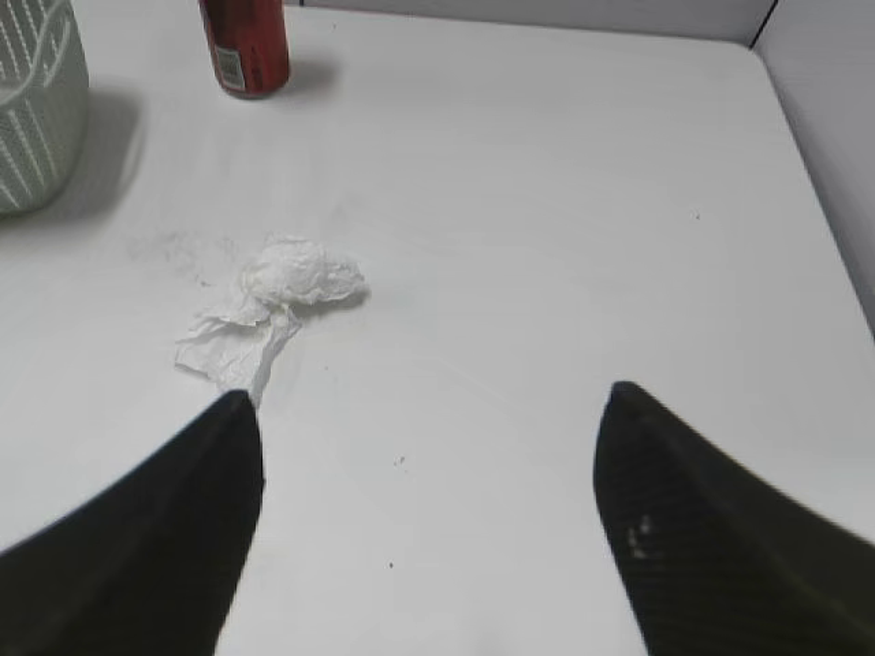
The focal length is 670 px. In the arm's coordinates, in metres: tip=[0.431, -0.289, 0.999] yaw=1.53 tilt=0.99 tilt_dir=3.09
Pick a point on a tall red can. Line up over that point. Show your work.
Tall red can: at (248, 41)
Where the gripper would land: (424, 616)
Gap right in the picture ≈ -0.113 m
Gap up in the picture ≈ 0.342 m
Picture right, in the arm's axes = (cos(yaw), sin(yaw)) = (cos(1.53), sin(1.53)) = (0.041, 0.999)
Picture up, in the arm's axes = (-sin(yaw), cos(yaw)) = (-0.999, 0.041)
Move = gap right * picture right + gap up * picture up = -0.113 * (0.041, 0.999) + 0.342 * (-0.999, 0.041) = (-0.346, -0.099) m
New position = tip + move = (0.431, -0.289) + (-0.346, -0.099) = (0.085, -0.388) m
Distance to move = sqrt((-0.346)^2 + (-0.099)^2) = 0.360 m
Lined up before the move (within 0.02 m)? 0.360 >= 0.02, so no
